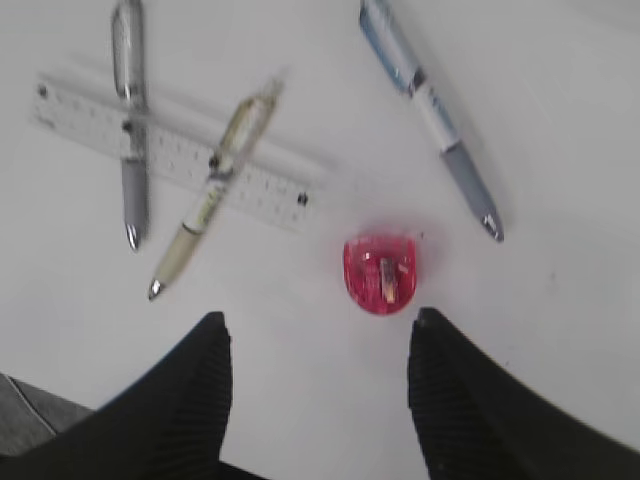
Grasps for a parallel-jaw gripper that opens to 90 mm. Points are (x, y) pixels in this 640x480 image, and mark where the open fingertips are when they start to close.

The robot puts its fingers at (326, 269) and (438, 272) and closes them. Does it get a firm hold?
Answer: Yes

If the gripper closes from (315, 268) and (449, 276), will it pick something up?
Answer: Yes

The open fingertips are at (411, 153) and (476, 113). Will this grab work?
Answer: Yes

